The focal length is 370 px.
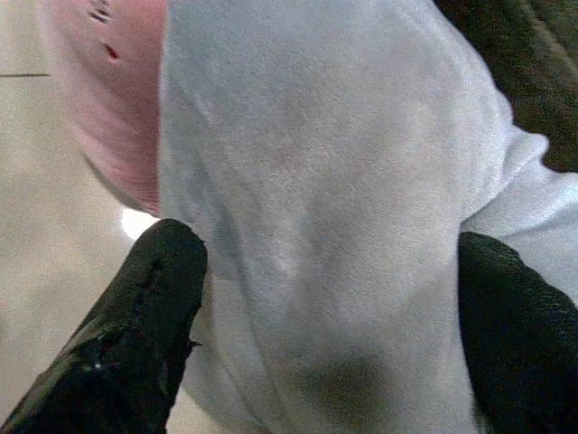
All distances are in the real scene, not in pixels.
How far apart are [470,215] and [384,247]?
32 millimetres

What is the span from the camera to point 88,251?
41.5 cm

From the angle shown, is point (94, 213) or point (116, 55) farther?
point (94, 213)

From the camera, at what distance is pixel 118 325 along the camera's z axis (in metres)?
0.061

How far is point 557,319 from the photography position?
2.61 inches

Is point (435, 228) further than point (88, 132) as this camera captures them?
No

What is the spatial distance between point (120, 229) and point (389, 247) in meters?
0.419

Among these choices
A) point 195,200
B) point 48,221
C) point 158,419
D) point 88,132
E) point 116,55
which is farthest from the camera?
point 48,221

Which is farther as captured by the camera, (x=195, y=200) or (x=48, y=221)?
(x=48, y=221)

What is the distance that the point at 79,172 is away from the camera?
1.411ft

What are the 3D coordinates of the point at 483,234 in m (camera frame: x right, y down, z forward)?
(0.047, 0.005, 0.087)

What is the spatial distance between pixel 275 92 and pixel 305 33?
0.042 ft

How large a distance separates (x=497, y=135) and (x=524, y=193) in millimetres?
18

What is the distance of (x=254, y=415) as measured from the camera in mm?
122

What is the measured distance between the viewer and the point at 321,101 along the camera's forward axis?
2.77 inches

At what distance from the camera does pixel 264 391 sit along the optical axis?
0.099 m

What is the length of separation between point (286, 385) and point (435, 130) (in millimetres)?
67

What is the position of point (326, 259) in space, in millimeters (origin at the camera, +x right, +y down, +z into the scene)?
(8, 9, 73)

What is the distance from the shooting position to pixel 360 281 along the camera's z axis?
0.070m

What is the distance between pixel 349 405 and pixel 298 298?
2.4 centimetres

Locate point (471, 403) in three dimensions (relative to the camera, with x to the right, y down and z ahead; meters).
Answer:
(0.038, 0.039, 0.076)

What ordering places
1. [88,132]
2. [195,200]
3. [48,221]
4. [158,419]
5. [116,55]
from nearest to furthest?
[158,419] < [195,200] < [116,55] < [88,132] < [48,221]

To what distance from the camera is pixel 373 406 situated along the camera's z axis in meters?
0.073
